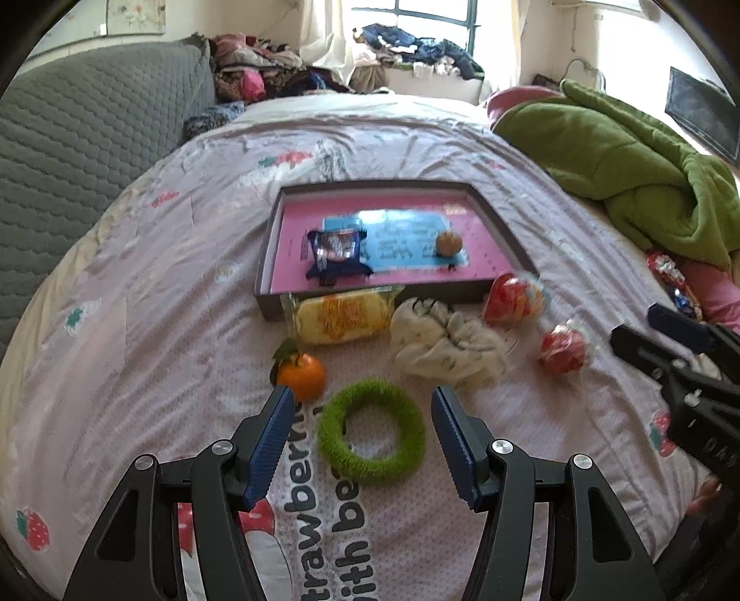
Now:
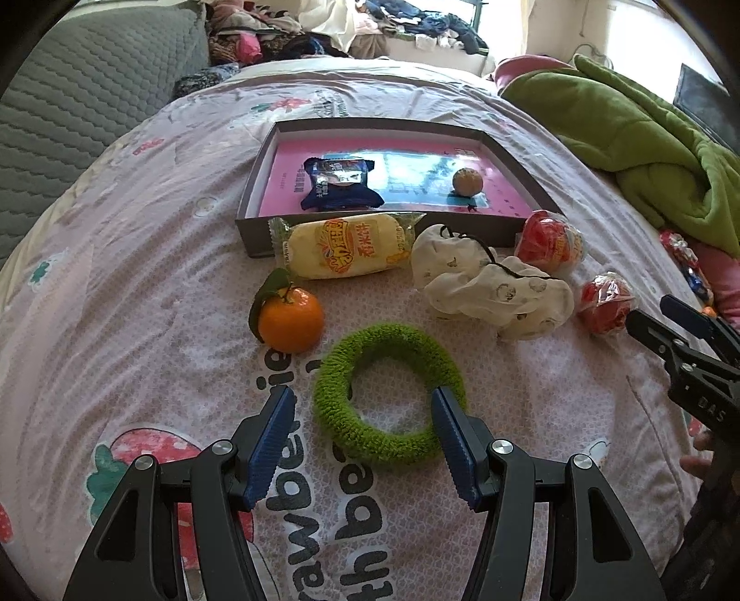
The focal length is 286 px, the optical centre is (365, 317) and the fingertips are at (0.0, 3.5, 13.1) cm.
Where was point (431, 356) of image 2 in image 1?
[401, 404]
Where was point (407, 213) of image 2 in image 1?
[389, 288]
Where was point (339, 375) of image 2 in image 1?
[335, 418]
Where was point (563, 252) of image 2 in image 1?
[524, 308]
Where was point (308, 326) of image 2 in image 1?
[313, 381]
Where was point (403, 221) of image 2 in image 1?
[386, 296]
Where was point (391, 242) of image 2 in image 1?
[375, 313]
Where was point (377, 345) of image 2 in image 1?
[362, 397]
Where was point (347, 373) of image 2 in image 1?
[341, 417]
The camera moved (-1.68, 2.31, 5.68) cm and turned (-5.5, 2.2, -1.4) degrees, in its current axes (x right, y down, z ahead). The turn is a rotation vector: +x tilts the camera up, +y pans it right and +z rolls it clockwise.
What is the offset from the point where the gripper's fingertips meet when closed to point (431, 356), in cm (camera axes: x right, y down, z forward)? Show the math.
Match in image 1: (401, 404)
Lens distortion: small
Corrected for the turn = (401, 404) rotated by (5.5, -2.2, 1.4) degrees = (387, 375)
Shift in x = 387 − 431 = -44 px
Pixels from centre = 387 − 365 = 22 px
Depth = (focal length × move right − pixels from centre × move ahead) / shift = (286 × (-1.68) − 22 × 5.68) / (-44) = (-480.48 − 124.96) / (-44) = -605.44 / (-44) = 13.8 cm
Right of the camera ≈ 3.3 cm
Down from the camera ≈ 2.0 cm
From the fingertips = (right, down, depth) − fingertips = (3.3, 2.0, 13.8) − (0.0, 3.5, 13.1) = (3.3, -1.5, 0.7) cm
Between the fingers? maybe
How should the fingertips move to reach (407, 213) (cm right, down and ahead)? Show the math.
Match in image 1: (389, 288)
Lens distortion: too large to triangulate
Depth by eye ≈ 18.1 cm
Right of the camera ≈ 2.8 cm
Down from the camera ≈ -6.9 cm
From the fingertips = (right, down, depth) − fingertips = (2.8, -6.9, 18.1) − (0.0, 3.5, 13.1) = (2.8, -10.4, 5.0) cm
Between the fingers? no
